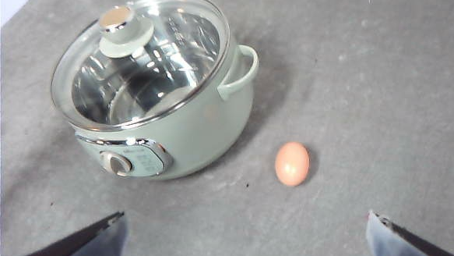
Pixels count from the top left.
[request] If the robot must leave behind whichever item appears nearer the top of the photo, which of the lid or the egg at (x=293, y=158) does it take?
[reply] the egg
[request] Do you agree or disagree: the gripper isn't to the right of the lid in the wrist camera image.
[reply] disagree
[request] If someone looked at this image through the back of the sheet, on which side of the egg at (x=293, y=158) would they see the lid, left or right?
[reply] right
[request] Which edge of the image, right or left, is the egg at (x=293, y=158) closer to than the gripper is?
[reply] right
[request] In a y-up frame laid over the photo, is the y component of the offset vector from the lid toward the egg at (x=293, y=158) negative or positive?
[reply] negative
